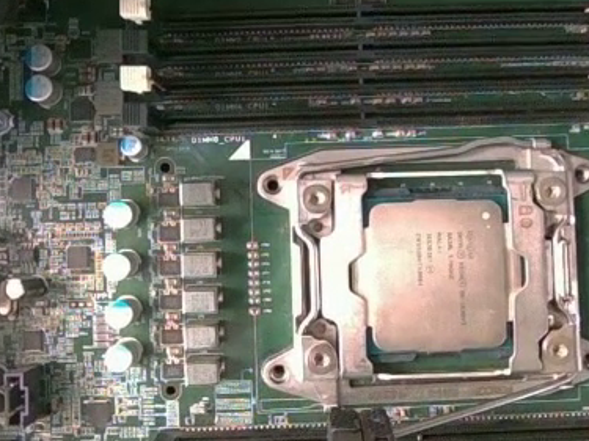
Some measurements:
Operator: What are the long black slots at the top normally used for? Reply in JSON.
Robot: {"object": "long black slots", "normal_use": "holding memory modules"}
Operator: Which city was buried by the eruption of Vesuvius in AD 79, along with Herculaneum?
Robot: Pompeii was buried by that eruption.
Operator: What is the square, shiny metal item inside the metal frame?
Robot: It is a computer processor (CPU).
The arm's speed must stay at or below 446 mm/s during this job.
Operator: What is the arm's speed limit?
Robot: 446 mm/s
Operator: Where along the depth axis is the silver cpu cover seen at (324, 259), counting from the camera? Give it in m.
Robot: 0.181 meters
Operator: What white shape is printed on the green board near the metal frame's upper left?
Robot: A solid white triangle is printed there.
